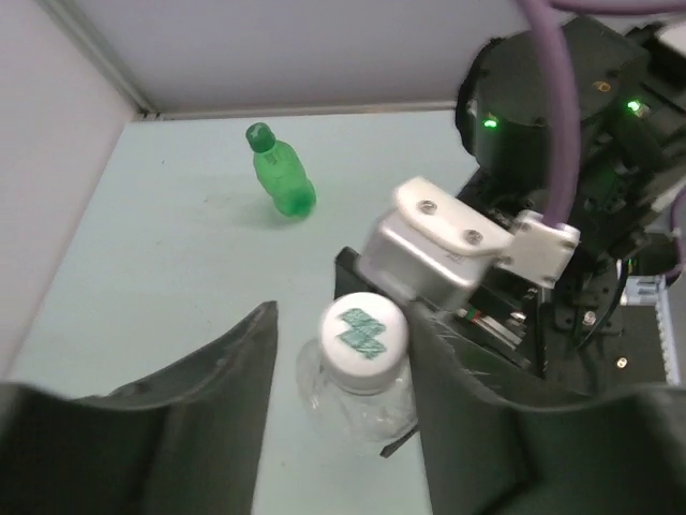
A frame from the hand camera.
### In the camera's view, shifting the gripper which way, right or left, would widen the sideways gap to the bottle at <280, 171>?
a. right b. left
a.

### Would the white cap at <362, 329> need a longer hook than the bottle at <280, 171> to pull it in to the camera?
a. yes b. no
b.

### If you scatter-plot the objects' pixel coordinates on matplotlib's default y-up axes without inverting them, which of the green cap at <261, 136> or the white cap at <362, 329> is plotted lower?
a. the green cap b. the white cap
a.

